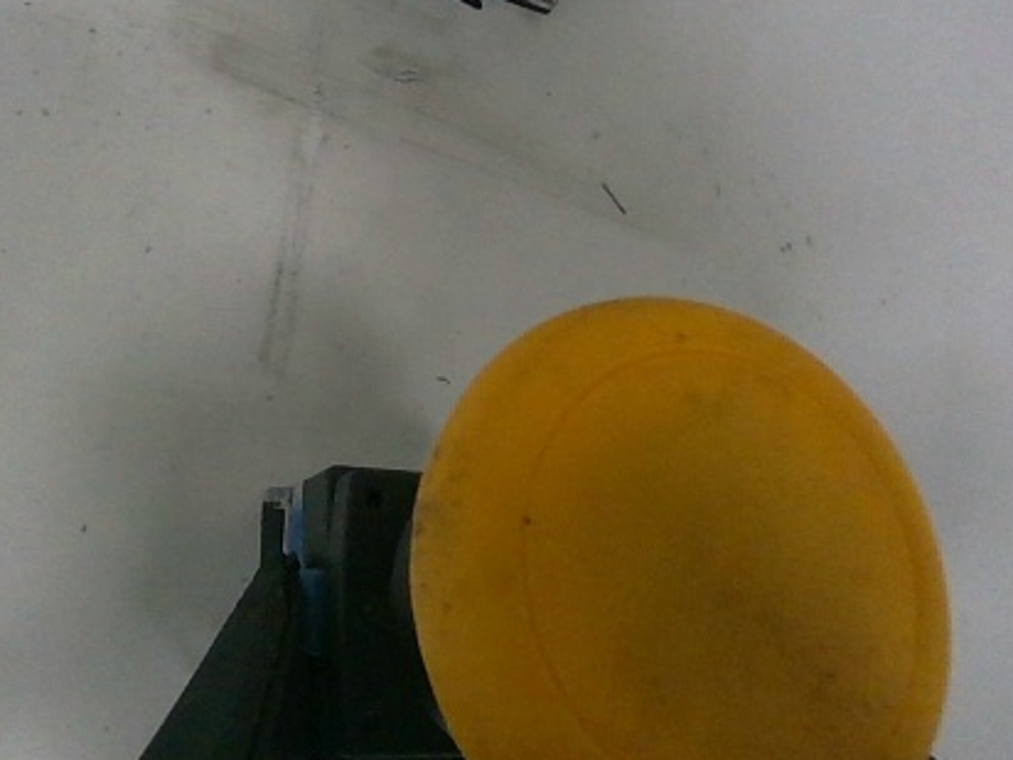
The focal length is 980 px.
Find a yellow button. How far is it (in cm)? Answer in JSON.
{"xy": [682, 589], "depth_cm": 6.5}
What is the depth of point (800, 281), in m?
0.16
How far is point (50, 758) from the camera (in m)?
0.12
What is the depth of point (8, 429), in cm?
12.8
